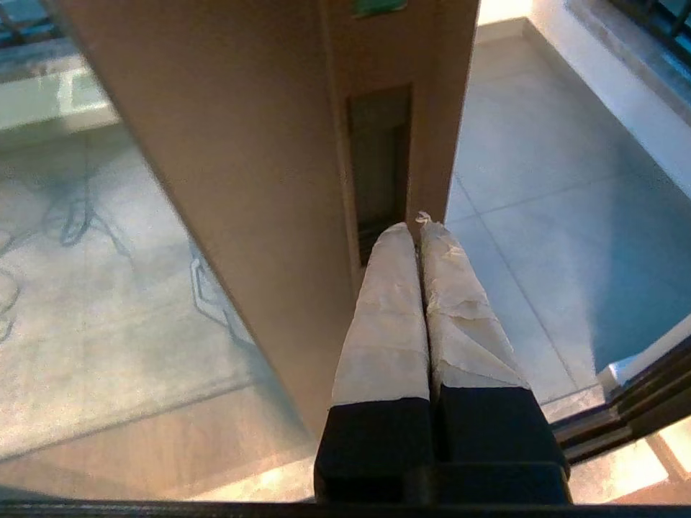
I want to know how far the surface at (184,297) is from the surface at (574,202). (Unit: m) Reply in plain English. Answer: Taking depth into account, the surface at (184,297) and the surface at (574,202) are 1.24 m apart.
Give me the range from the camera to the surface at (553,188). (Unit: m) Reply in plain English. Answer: The range from the camera to the surface at (553,188) is 1.51 m.
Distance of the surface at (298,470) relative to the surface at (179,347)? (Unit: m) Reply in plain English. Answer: The estimated distance from the surface at (298,470) to the surface at (179,347) is 0.46 m.
